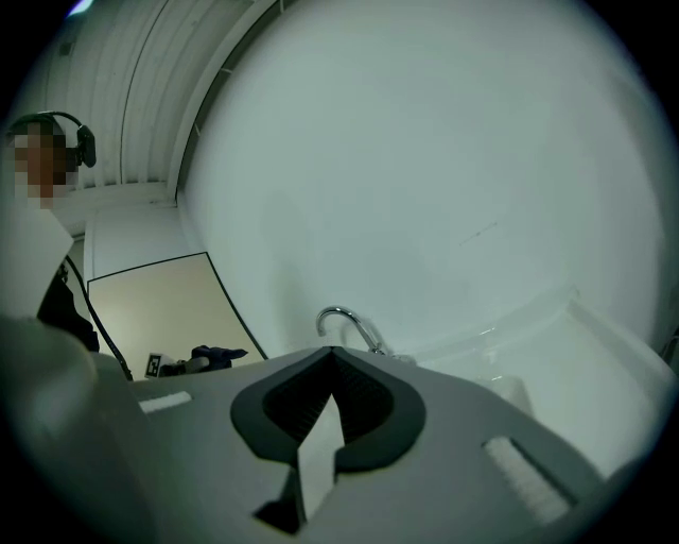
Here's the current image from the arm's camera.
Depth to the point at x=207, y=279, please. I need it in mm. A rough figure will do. 958 mm
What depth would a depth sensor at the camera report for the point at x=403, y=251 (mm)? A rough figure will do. 369 mm
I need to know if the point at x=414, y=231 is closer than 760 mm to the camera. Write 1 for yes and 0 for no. 1
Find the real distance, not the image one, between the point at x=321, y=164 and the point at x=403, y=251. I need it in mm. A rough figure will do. 344 mm
